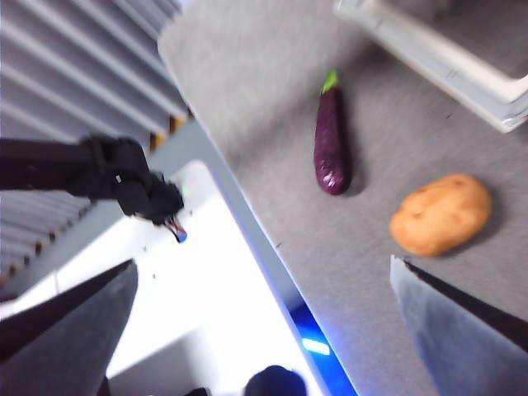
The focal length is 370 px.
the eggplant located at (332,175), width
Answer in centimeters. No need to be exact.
3 cm
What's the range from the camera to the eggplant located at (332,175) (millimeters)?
421 mm
